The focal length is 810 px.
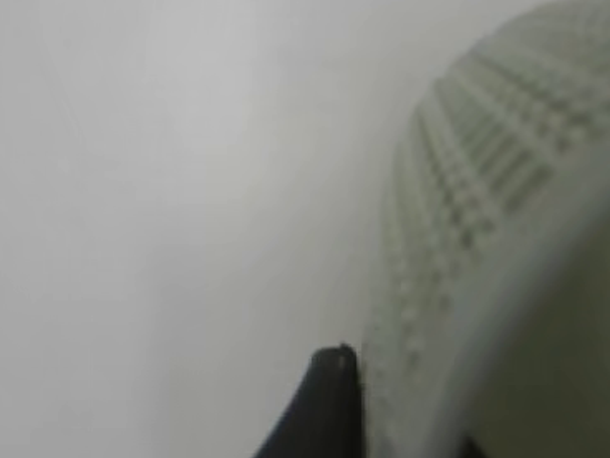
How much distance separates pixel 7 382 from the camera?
0.218 meters

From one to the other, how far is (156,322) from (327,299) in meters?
0.045

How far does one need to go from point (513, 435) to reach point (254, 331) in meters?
0.073

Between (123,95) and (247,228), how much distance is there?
0.045m

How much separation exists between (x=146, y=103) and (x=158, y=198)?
24mm

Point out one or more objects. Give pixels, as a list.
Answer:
- slotted wall (513, 131)

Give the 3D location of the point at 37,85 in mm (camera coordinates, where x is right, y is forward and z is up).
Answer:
(-64, 199, 35)

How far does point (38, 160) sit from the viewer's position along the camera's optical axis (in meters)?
0.204

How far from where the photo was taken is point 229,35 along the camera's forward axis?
19.8 centimetres

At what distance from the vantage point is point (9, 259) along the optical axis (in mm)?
210

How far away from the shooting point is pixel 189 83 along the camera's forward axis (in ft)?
0.657

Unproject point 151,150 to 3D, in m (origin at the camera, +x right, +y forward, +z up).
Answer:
(-0.038, 0.204, 0.020)

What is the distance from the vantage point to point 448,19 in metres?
0.198

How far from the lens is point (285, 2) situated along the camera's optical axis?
0.645 feet

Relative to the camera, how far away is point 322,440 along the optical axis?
0.091 metres
